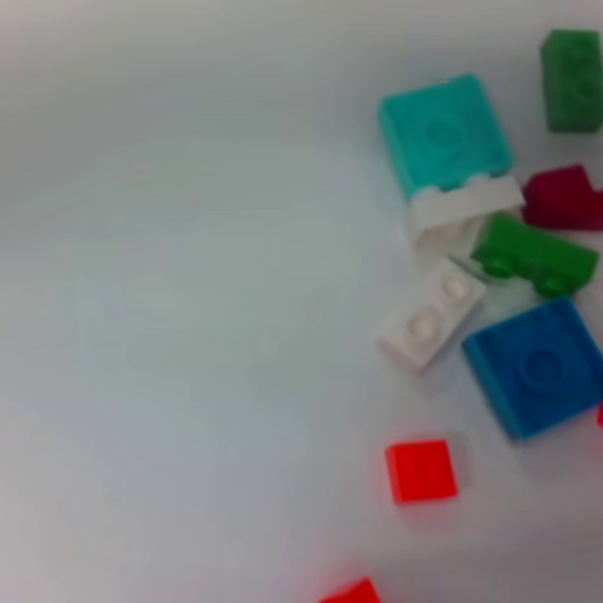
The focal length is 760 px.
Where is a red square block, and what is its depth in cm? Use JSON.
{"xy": [422, 470], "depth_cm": 21.2}
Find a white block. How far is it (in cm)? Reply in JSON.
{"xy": [431, 322], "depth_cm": 22.2}
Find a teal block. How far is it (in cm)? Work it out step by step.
Pixel: (444, 132)
Endpoints: (390, 151), (496, 121)
Apparent size = √((496 - 390)² + (151 - 121)²) = 110 px
True size ≈ 3.3 cm
Depth = focal length · true size / apparent size = 760 · 3.3 / 110 = 22.8 cm
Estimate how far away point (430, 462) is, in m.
0.212
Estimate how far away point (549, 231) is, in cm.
24.0
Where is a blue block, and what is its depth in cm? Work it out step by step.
Pixel: (537, 367)
Endpoints: (514, 317), (565, 419)
Apparent size = √((565 - 514)² + (419 - 317)²) = 114 px
True size ≈ 3.1 cm
Depth = focal length · true size / apparent size = 760 · 3.1 / 114 = 20.7 cm
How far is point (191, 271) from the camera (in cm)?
23.9
